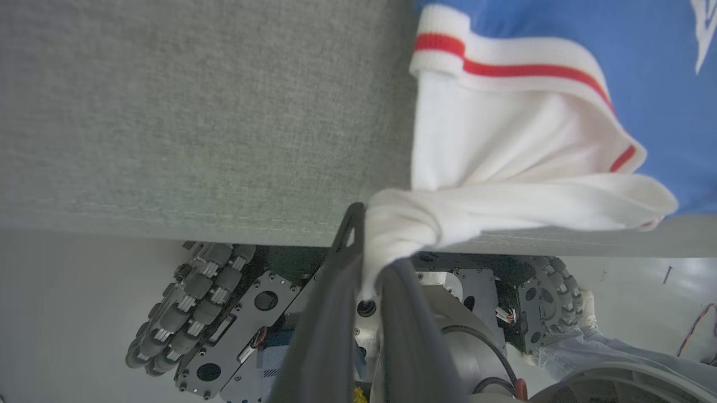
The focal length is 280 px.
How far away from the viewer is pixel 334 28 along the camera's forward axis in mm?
86

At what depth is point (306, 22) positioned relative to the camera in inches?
3.26
